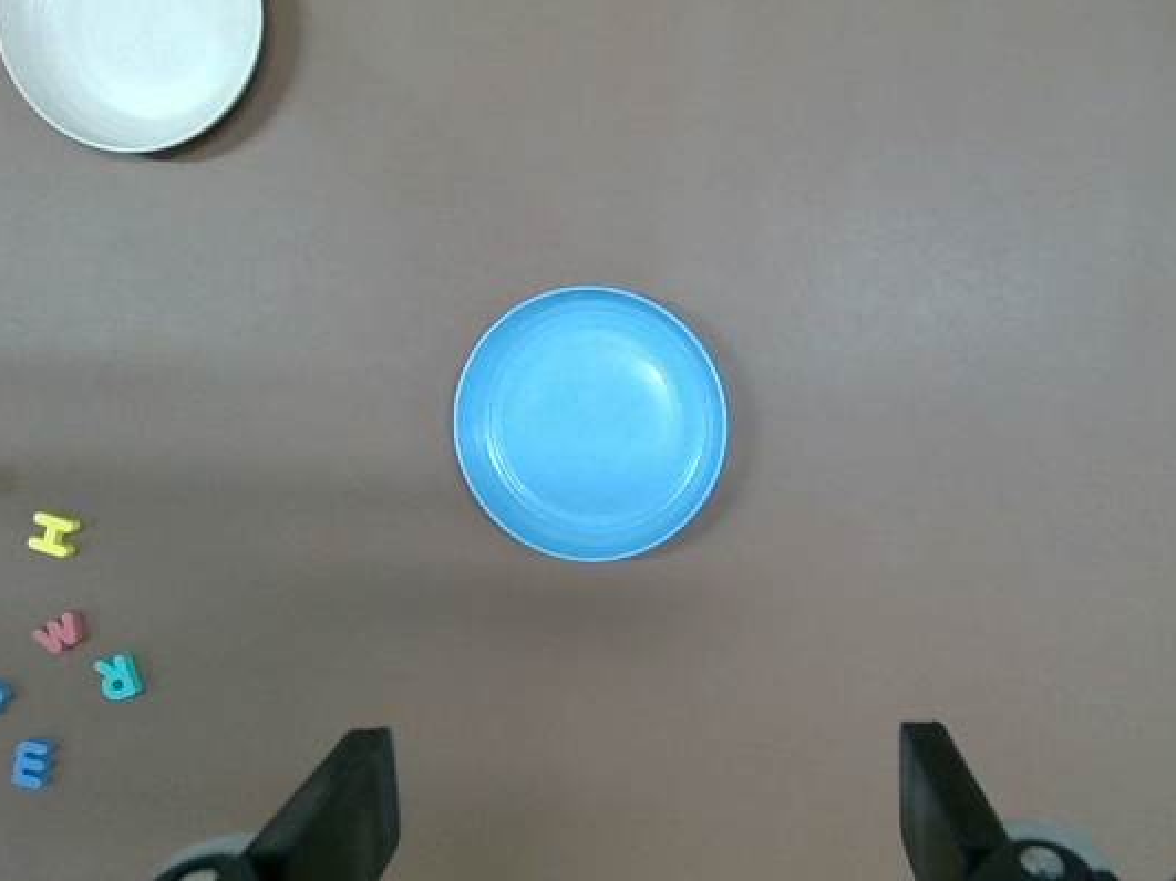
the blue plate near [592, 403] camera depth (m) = 0.63
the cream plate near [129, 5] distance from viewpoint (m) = 0.63
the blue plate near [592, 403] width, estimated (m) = 0.20
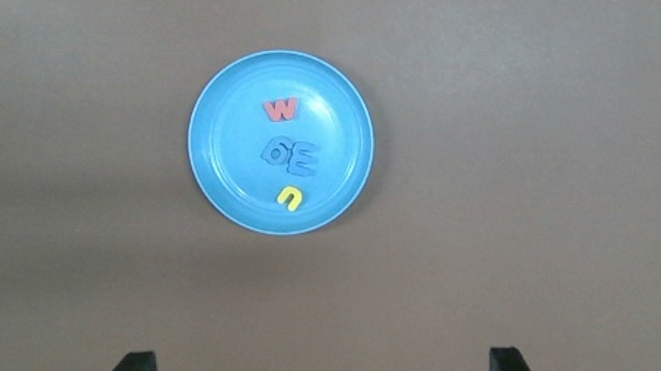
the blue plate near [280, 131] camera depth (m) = 0.62
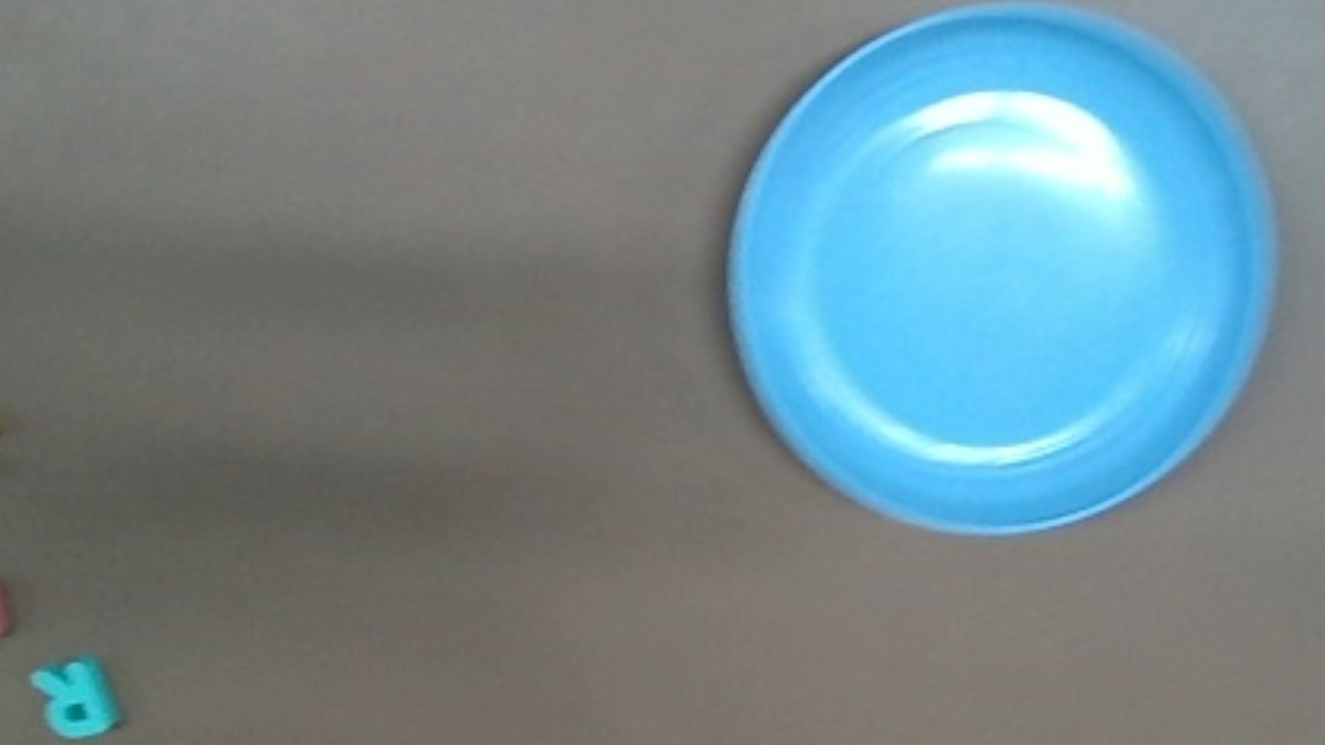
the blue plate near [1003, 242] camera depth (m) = 0.48
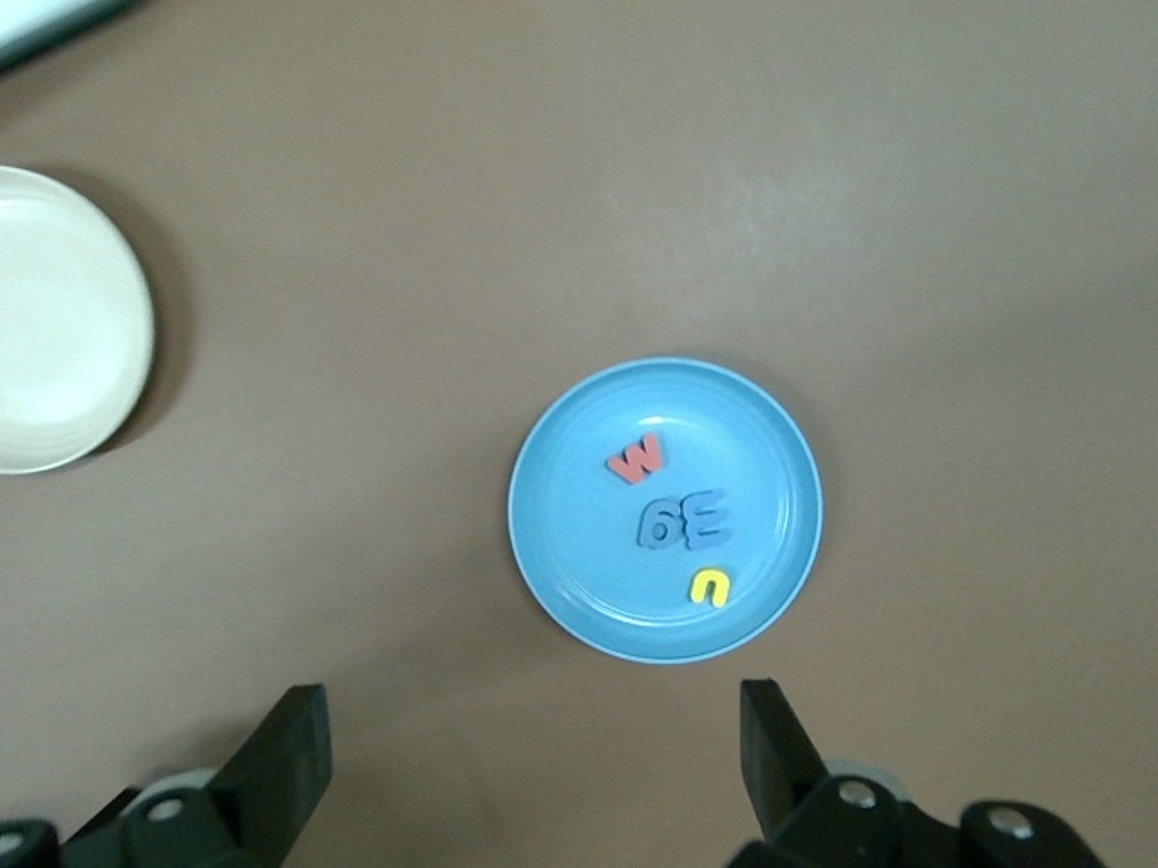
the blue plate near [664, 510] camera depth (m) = 0.46
